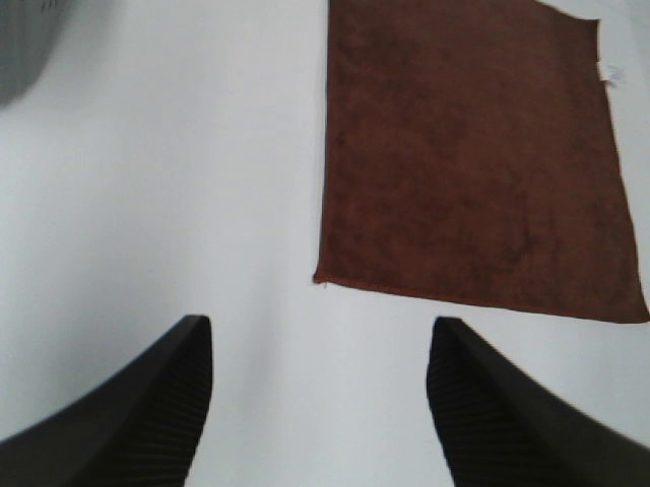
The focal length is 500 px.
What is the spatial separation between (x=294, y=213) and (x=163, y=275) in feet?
0.295

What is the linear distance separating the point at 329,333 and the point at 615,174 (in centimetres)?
36.1

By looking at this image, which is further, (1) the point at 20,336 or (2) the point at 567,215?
(2) the point at 567,215

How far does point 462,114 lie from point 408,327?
190mm

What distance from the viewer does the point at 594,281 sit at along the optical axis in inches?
17.22

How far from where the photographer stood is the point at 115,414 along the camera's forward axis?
0.248 feet

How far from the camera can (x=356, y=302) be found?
0.323 metres

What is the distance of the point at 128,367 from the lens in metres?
0.091

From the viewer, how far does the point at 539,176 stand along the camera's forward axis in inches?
17.43

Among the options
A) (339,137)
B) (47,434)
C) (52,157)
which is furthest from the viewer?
(339,137)

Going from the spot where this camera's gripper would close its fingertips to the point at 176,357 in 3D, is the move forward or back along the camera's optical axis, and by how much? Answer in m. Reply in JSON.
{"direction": "back", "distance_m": 0.027}

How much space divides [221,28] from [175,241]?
15.1 cm

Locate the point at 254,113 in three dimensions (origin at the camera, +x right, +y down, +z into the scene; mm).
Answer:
(-45, -71, 328)

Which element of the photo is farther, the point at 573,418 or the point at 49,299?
the point at 49,299

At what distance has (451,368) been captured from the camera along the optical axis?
4.14 inches

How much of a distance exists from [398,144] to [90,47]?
0.213m

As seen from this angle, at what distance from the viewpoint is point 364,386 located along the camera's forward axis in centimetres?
30.8

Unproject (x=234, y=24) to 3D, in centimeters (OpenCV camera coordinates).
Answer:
(-6.0, -13.3, 34.2)

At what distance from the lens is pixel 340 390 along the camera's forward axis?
300 millimetres

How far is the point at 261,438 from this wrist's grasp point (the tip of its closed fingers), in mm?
176

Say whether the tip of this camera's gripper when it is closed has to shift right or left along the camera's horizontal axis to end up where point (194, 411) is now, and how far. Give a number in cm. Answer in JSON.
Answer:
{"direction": "left", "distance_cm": 2.7}

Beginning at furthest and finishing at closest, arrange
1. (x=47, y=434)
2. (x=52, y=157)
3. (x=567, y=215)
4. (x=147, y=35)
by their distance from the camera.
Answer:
(x=567, y=215) → (x=147, y=35) → (x=52, y=157) → (x=47, y=434)

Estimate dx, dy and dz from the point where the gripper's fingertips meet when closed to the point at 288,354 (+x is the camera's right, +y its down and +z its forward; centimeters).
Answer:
(-2.0, 4.6, 17.1)

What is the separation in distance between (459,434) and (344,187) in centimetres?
25.1

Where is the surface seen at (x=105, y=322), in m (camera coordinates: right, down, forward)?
(-0.109, 0.050, 0.252)

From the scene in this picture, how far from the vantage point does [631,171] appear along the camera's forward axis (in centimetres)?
51.1

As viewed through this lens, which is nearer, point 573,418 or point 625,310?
point 573,418
